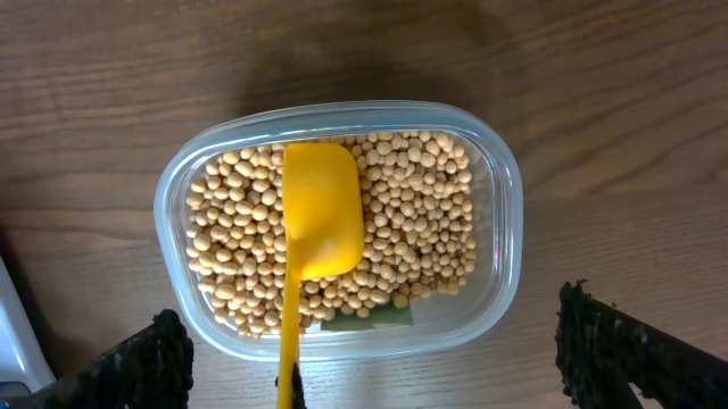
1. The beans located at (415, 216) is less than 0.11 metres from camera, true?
no
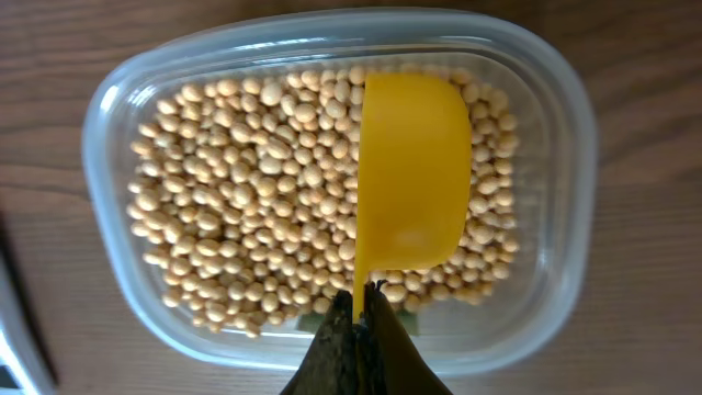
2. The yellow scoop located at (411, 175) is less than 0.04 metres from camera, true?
no
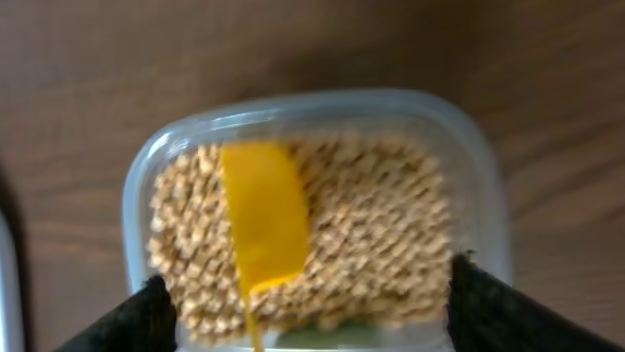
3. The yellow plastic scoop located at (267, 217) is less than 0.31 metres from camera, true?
yes
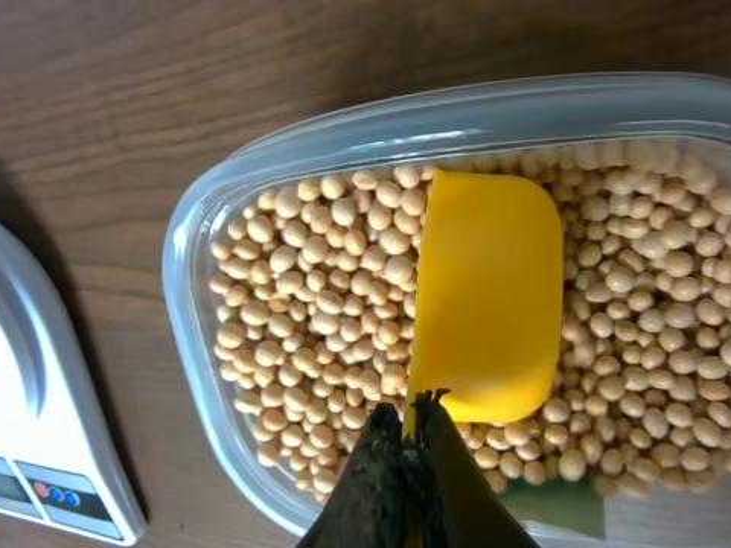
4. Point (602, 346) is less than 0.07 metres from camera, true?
no
